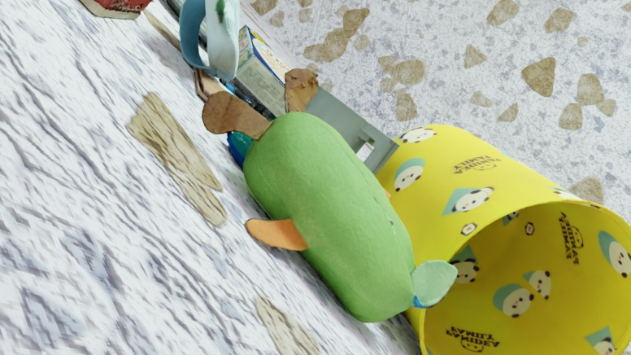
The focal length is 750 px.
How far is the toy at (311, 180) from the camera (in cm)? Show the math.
Opposite edges: (197, 72), (381, 321)
Real size across the view ≈ 26.9 cm
Apparent size = √((381 - 197)² + (321 - 72)²) = 310 px
Depth = focal length · real size / apparent size = 750 · 26.9 / 310 = 65.1 cm
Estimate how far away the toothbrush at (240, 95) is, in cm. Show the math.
Opposite edges: (217, 78), (271, 117)
Real size across the view ≈ 8.8 cm
Apparent size = √((271 - 217)² + (117 - 78)²) = 67 px
Depth = focal length · real size / apparent size = 750 · 8.8 / 67 = 98.5 cm
